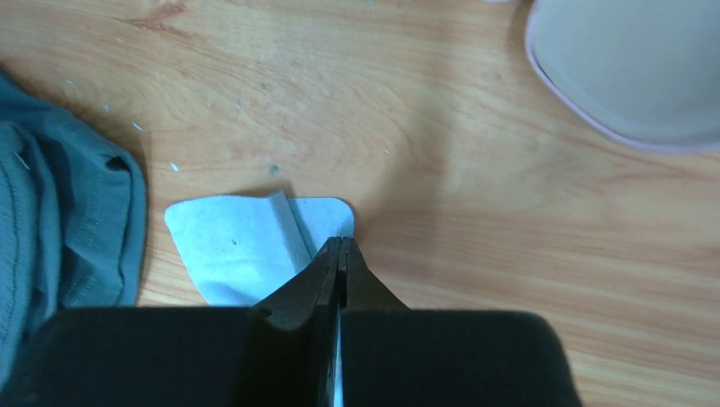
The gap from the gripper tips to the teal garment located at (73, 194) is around 12.1cm.
